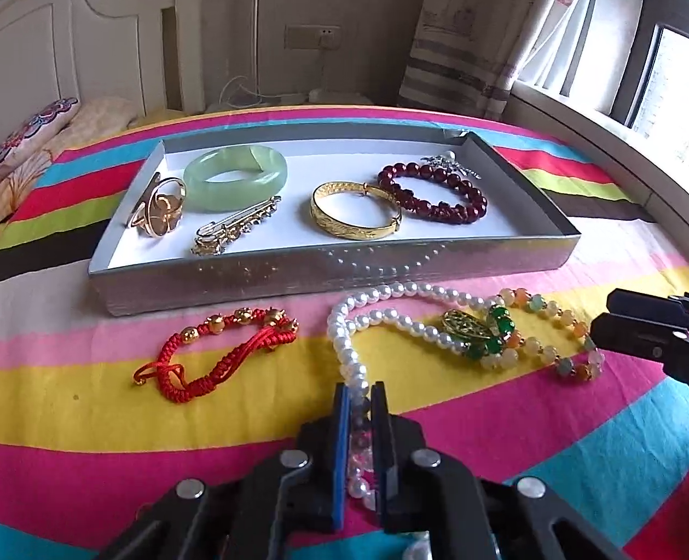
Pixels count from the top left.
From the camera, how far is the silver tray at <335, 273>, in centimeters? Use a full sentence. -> In camera coordinates, the silver tray at <335, 273> has a depth of 16.2 cm.
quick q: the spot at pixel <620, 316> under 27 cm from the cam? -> yes
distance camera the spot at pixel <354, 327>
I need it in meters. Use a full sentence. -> The depth of the spot at pixel <354, 327> is 0.155 m.
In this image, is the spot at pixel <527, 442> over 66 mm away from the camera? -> yes
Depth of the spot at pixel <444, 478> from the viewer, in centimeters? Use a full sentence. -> The spot at pixel <444, 478> sits 6.5 cm from the camera.
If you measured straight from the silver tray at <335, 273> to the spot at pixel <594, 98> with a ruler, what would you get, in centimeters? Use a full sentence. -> Going straight from the silver tray at <335, 273> to the spot at pixel <594, 98> covers 97.7 cm.
